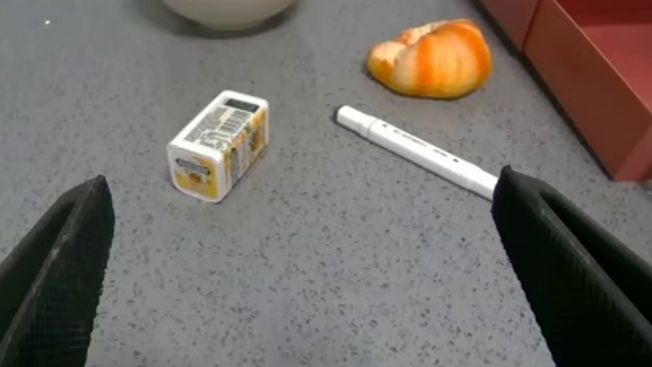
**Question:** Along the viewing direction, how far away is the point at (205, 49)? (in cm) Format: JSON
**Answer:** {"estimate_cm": 51.1}

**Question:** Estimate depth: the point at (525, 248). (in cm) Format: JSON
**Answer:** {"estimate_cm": 11.1}

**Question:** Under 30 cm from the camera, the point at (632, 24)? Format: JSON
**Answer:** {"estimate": false}

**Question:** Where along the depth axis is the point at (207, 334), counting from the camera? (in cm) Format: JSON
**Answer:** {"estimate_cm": 27.9}

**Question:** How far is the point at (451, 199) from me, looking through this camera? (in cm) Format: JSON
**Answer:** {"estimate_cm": 37.2}

